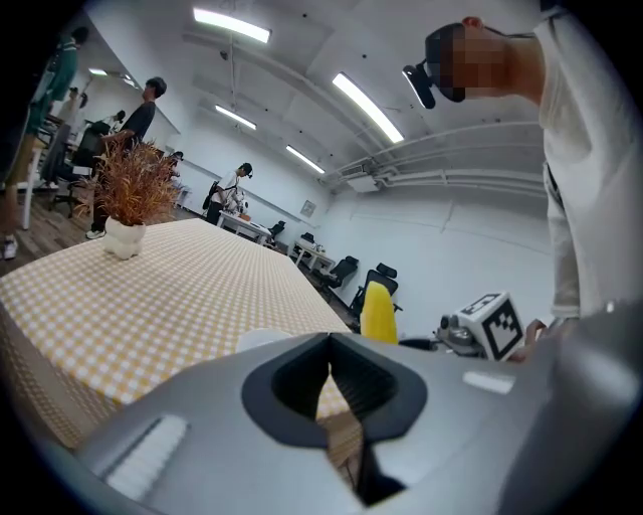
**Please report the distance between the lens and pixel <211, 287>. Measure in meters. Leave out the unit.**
0.34

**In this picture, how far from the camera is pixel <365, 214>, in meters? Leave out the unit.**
3.77

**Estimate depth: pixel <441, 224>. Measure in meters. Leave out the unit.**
2.13

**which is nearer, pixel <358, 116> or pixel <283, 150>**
pixel <358, 116>

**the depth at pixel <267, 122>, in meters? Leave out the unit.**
3.20

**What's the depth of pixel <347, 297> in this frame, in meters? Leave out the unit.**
3.21

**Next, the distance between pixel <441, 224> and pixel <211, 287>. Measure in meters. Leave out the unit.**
2.92

